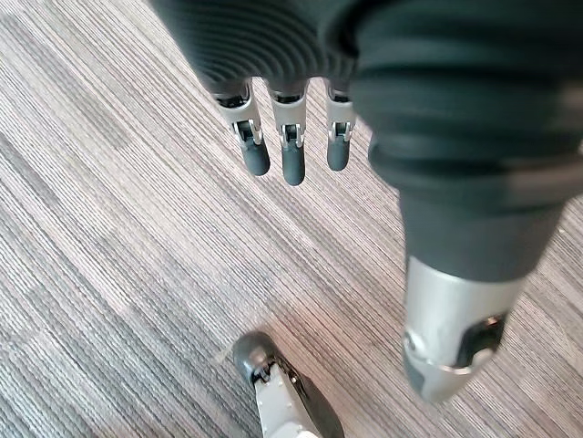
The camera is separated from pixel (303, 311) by 43.4 cm.
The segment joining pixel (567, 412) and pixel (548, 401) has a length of 4.2 cm.
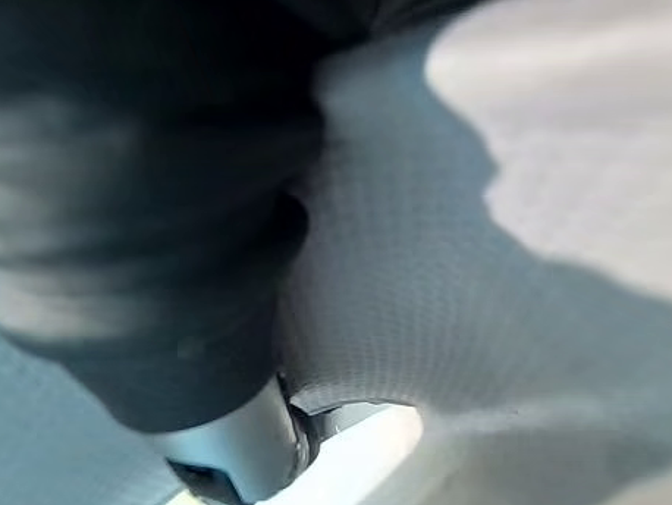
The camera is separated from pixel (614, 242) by 8.3 cm.
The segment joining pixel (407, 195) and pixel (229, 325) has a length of 3.7 cm.
